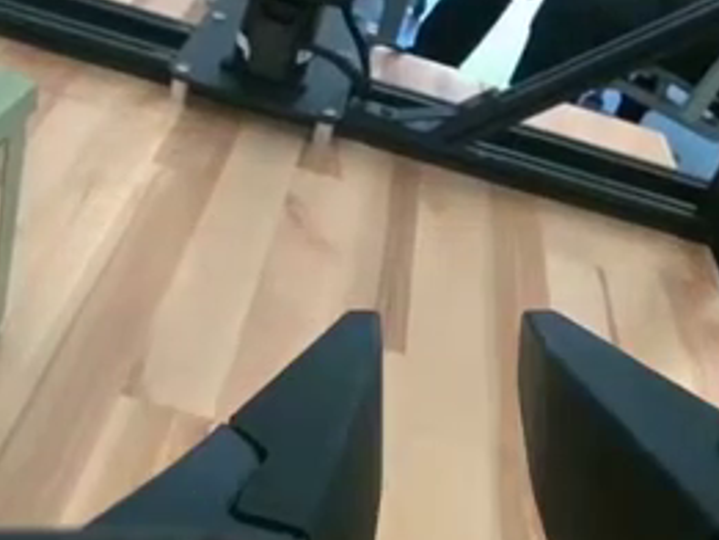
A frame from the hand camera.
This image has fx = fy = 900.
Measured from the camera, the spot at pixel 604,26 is 2.072m away.
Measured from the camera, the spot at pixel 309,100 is 0.634m away.
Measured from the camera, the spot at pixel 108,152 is 0.558m away.
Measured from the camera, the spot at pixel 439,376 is 0.480m away.
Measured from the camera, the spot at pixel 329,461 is 0.069m away.
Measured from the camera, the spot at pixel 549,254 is 0.607m away.
